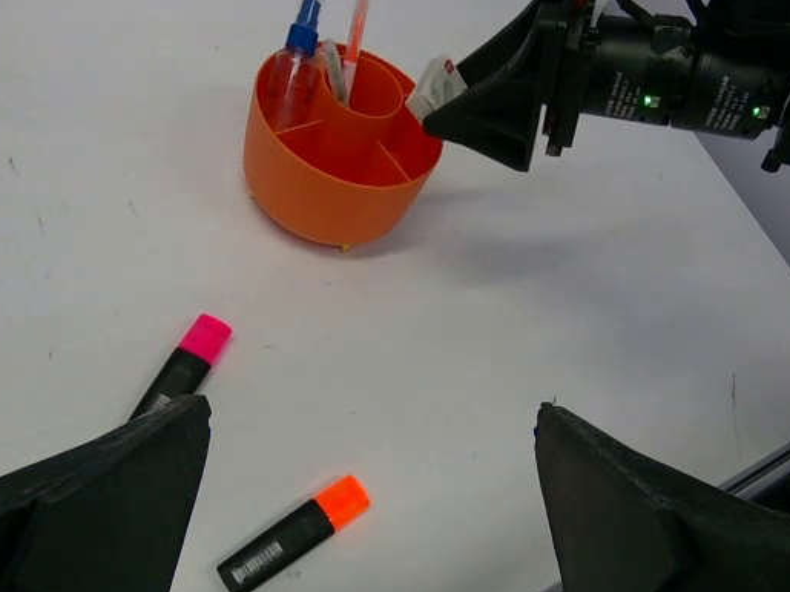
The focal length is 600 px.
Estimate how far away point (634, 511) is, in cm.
8.6
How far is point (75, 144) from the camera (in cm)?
46.5
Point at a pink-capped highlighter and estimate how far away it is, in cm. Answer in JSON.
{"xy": [197, 355], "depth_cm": 40.7}
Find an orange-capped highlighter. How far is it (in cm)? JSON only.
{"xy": [319, 517], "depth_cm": 38.8}
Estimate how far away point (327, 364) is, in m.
0.457
